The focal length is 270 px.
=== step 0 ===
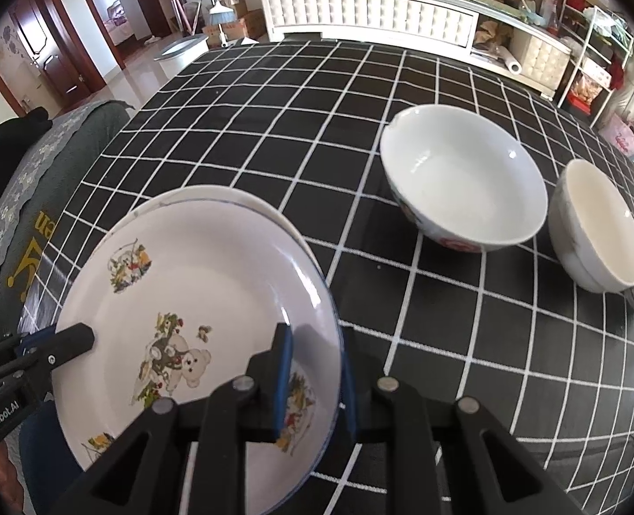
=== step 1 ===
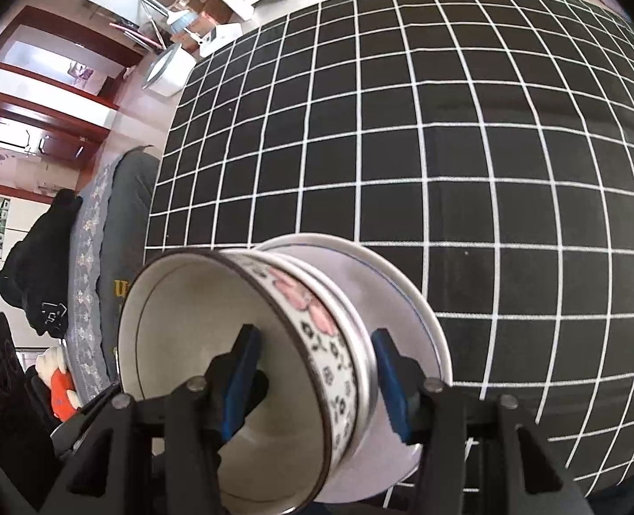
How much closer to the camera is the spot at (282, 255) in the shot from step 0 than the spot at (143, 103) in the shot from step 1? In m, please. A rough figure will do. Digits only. 1.40
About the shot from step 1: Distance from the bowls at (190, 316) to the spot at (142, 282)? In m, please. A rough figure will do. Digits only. 0.03
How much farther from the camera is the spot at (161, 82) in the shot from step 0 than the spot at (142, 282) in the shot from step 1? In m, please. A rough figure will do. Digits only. 1.14
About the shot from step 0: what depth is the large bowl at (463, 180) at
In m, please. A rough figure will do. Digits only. 0.17
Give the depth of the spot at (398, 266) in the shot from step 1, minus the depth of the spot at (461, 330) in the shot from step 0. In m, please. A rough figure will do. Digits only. 0.04
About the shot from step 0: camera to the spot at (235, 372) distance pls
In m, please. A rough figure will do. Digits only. 0.12
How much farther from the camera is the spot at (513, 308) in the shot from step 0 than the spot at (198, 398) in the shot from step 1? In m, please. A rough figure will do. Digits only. 0.08
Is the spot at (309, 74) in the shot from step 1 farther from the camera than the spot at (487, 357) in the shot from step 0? yes
